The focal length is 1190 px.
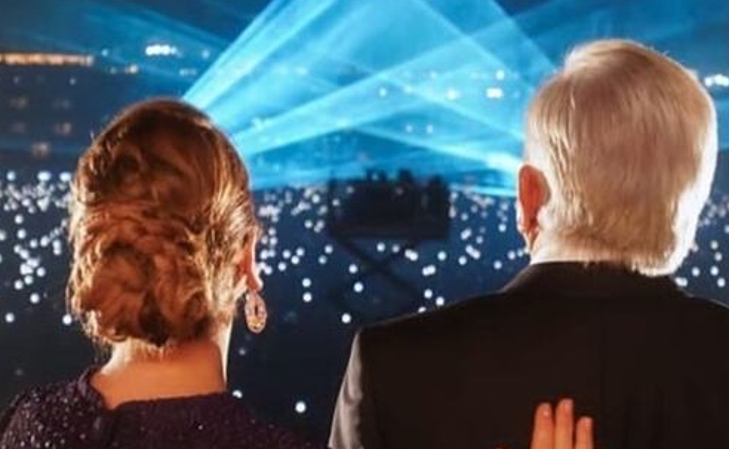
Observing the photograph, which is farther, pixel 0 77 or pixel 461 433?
pixel 0 77

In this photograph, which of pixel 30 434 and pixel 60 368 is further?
pixel 60 368

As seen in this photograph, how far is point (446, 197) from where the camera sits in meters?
10.7

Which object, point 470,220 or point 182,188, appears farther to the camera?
point 470,220

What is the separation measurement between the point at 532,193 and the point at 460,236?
10848 mm

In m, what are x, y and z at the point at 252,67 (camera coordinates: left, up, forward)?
(1.00, 1.41, 10.69)

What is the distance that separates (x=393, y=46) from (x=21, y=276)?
376 centimetres

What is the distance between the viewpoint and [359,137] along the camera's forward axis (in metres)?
11.2

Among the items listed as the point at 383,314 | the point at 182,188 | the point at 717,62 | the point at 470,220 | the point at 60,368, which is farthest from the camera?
the point at 470,220

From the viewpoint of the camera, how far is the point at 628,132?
37.1 inches

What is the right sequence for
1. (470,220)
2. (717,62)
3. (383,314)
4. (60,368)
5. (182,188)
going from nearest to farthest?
(182,188), (60,368), (383,314), (717,62), (470,220)

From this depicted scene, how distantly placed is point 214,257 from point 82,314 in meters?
0.11

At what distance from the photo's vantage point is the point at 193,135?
0.86 m

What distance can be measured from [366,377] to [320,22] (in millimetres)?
9882

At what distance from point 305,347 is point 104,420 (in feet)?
21.9

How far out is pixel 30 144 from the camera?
11.9 metres

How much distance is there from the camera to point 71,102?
11.6 metres

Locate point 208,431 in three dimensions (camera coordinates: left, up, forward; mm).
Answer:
(111, -148, 846)

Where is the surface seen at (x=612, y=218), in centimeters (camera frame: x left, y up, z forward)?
(-20, 0, 95)

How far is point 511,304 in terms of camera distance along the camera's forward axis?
970mm

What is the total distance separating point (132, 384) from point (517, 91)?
1012cm

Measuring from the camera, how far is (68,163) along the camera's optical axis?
12.4m

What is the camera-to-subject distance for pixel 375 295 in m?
8.73
